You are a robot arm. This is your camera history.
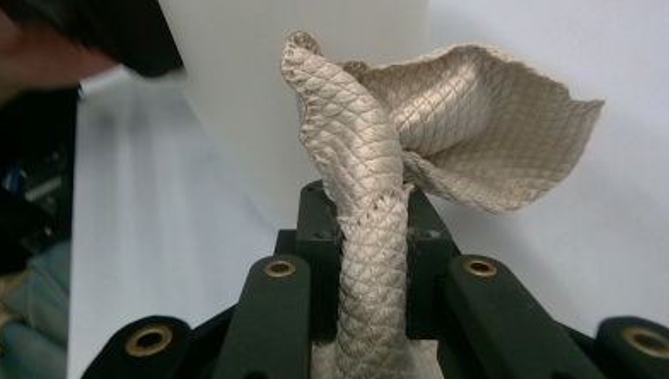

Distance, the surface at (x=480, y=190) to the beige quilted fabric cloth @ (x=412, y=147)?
roughly 2.4 cm

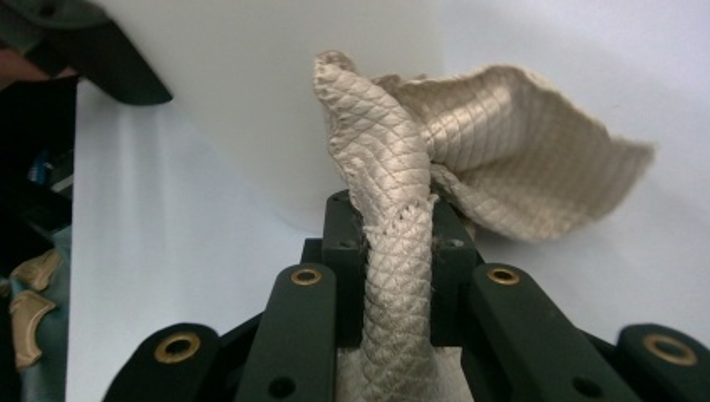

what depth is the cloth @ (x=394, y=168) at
roughly 8.3 cm

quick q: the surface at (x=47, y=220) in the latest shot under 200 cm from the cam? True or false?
true

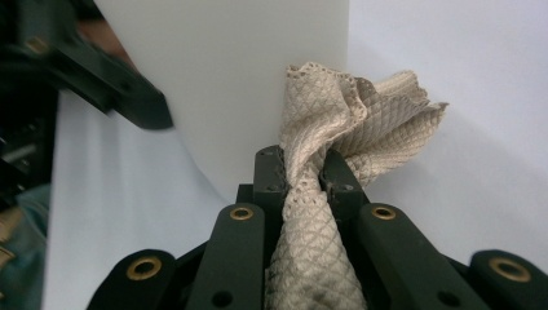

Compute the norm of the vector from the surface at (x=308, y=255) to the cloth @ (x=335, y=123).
roughly 4.4 cm

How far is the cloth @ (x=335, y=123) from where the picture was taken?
roughly 9.3 cm

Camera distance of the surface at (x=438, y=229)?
roughly 13.1 cm

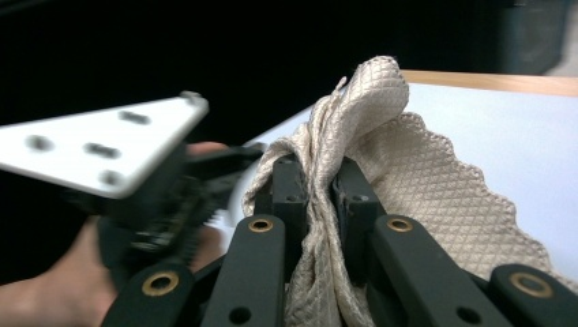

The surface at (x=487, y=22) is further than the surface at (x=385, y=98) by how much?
roughly 109.4 cm

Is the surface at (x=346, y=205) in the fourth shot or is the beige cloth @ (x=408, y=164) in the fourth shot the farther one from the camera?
the beige cloth @ (x=408, y=164) in the fourth shot

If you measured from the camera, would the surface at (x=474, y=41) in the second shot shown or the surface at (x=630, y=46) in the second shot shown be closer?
the surface at (x=630, y=46) in the second shot shown

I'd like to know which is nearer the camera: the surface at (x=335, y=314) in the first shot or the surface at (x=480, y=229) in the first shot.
the surface at (x=335, y=314) in the first shot

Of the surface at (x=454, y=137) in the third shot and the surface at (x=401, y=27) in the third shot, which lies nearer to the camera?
the surface at (x=454, y=137) in the third shot

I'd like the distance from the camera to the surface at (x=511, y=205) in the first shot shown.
roughly 10.1 cm

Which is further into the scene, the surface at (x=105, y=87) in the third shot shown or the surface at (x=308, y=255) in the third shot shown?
the surface at (x=105, y=87) in the third shot shown

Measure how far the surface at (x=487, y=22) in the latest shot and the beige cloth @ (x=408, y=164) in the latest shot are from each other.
roughly 141.6 cm

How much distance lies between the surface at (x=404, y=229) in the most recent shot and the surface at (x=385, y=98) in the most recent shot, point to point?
roughly 4.5 cm

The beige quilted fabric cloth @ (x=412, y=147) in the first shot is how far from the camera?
roughly 9.9 cm

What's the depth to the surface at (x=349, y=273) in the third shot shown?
roughly 6.6 cm

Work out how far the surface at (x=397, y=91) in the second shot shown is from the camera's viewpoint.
roughly 9.3 cm

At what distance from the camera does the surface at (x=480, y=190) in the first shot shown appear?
roughly 10.5 cm

